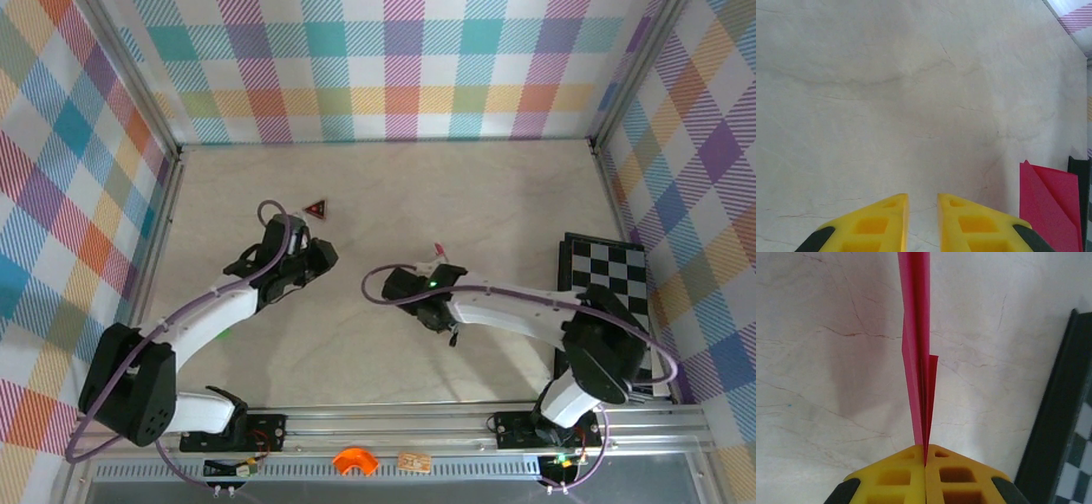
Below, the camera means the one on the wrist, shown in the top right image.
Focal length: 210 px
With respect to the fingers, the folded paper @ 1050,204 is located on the right.
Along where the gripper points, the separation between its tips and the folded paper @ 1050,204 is 11.3 centimeters.
